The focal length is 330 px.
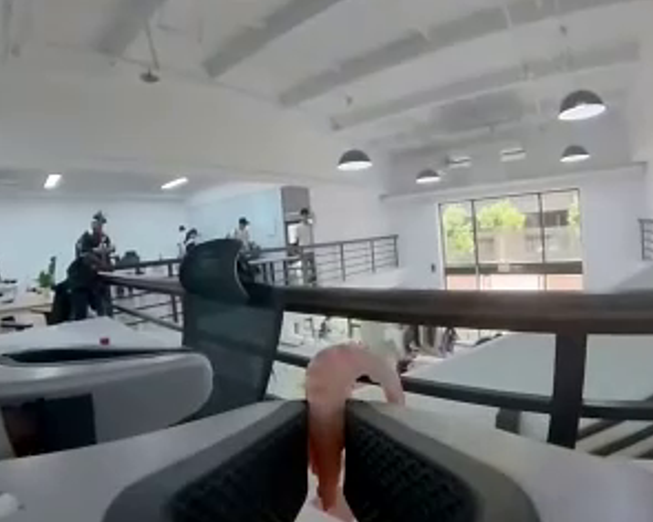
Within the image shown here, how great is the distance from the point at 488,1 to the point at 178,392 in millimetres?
4489

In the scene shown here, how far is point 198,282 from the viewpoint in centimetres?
95.6

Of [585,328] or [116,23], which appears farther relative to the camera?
[116,23]

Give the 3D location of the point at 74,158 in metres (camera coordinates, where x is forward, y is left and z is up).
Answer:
(3.201, 2.902, 1.132)

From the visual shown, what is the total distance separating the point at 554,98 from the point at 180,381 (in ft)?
19.804

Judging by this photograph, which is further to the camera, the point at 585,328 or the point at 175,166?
the point at 175,166

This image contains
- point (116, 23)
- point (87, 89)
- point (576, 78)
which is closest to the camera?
point (116, 23)

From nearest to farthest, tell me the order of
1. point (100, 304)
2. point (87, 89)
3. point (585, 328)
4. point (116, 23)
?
1. point (585, 328)
2. point (100, 304)
3. point (116, 23)
4. point (87, 89)

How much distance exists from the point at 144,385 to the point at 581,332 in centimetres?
67.6

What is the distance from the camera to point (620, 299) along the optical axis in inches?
18.69

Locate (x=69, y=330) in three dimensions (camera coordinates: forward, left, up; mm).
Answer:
(1592, 1418, -408)

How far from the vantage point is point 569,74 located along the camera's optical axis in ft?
11.639

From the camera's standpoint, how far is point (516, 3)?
9.446 ft

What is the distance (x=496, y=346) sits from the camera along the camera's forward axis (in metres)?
1.976

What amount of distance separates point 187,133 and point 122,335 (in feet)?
11.348

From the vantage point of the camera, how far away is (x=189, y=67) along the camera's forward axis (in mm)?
3859

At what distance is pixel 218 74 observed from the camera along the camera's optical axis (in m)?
3.941

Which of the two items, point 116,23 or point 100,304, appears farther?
point 116,23

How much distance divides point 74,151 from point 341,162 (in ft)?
11.162

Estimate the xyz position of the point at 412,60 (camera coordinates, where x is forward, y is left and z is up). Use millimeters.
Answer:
(3865, -1138, 2618)

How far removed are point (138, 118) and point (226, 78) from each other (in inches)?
54.83

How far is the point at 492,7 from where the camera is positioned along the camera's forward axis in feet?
9.933

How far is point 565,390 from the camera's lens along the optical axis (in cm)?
55.4
